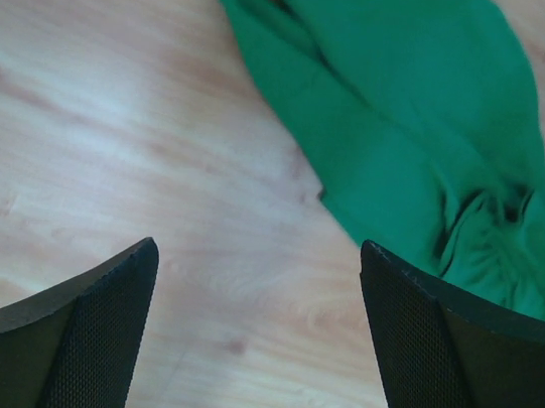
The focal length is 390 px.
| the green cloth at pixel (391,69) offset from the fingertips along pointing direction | 18.1 centimetres. |
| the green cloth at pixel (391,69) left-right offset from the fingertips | Right 9.7 centimetres. |
